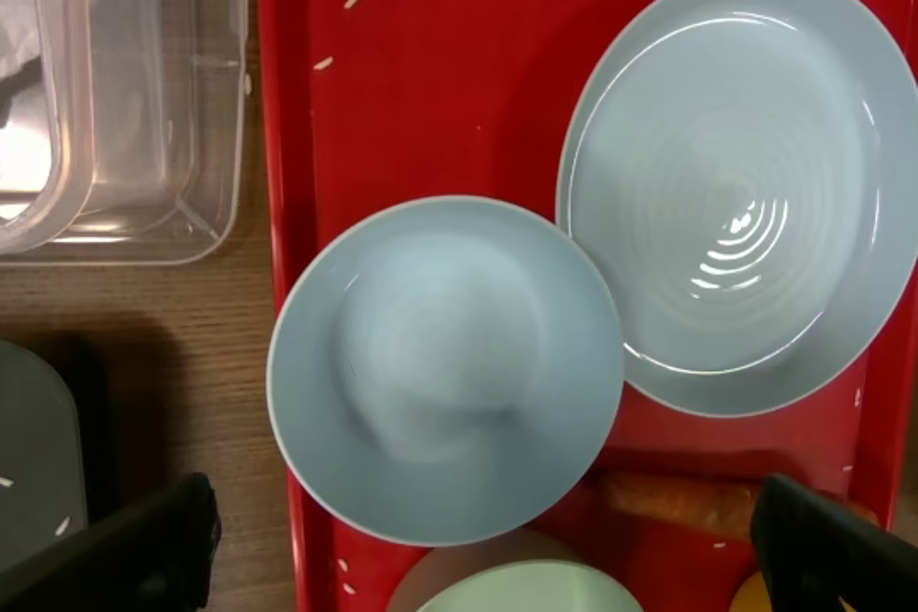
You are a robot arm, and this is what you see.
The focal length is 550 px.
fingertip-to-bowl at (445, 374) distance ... 13.4 cm
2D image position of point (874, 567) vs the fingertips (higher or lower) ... lower
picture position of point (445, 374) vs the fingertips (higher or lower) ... higher
